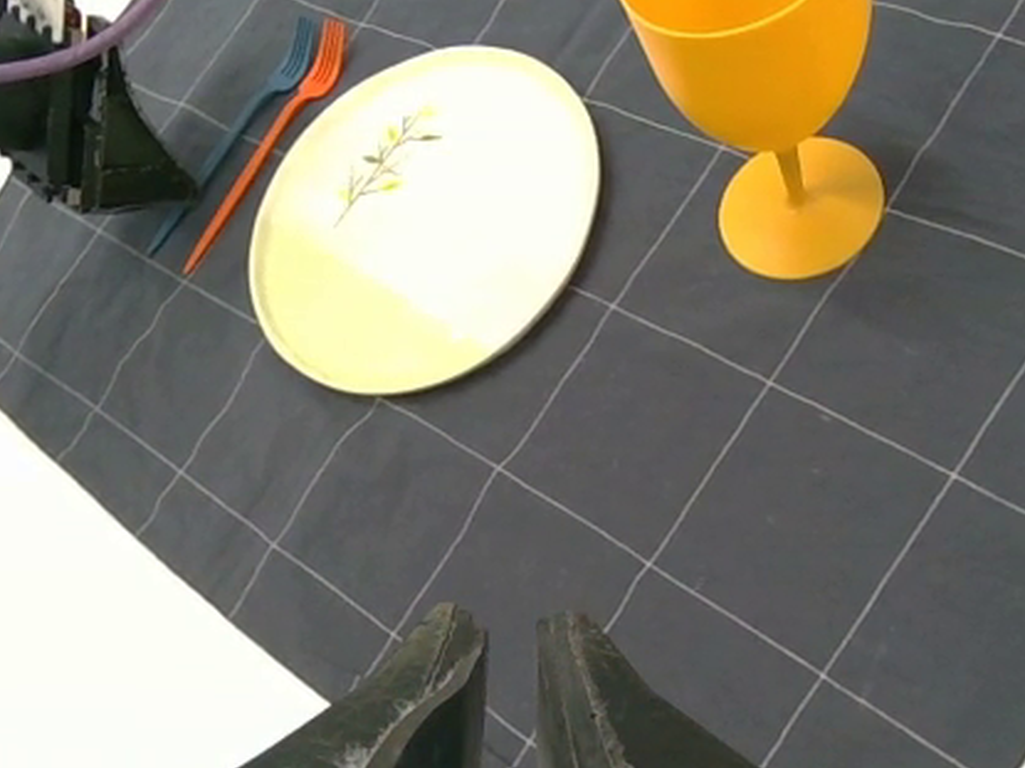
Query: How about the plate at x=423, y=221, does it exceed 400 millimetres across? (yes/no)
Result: no
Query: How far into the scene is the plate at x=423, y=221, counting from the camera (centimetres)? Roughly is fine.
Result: 53 centimetres
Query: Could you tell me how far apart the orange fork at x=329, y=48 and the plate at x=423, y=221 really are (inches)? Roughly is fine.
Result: 6 inches
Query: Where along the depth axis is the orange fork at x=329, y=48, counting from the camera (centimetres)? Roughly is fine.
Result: 60 centimetres
